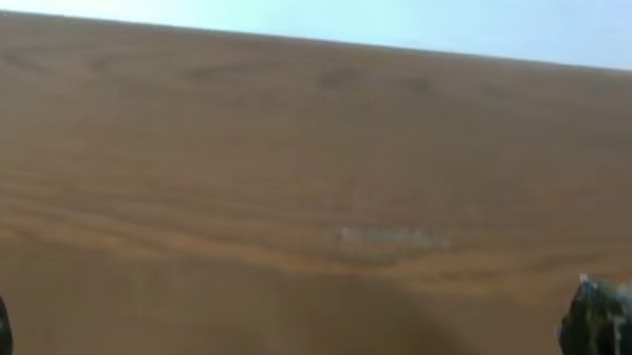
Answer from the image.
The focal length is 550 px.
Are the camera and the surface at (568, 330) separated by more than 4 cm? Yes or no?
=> yes
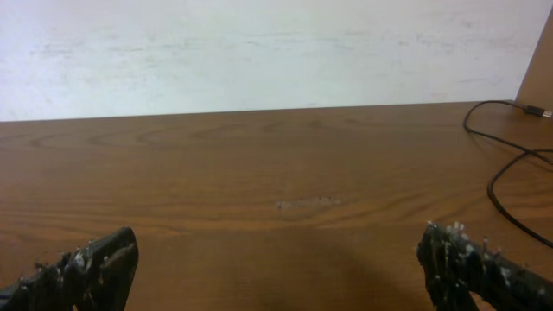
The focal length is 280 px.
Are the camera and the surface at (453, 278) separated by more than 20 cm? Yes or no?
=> no
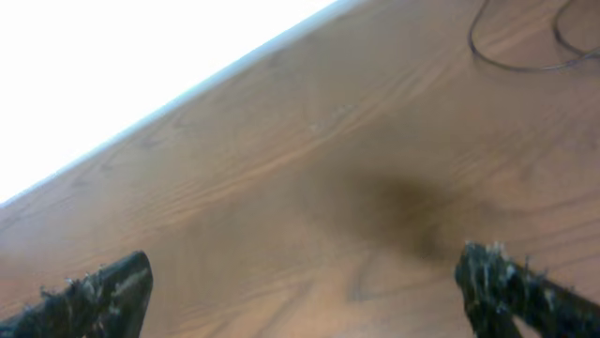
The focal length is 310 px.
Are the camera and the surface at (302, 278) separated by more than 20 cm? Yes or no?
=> yes
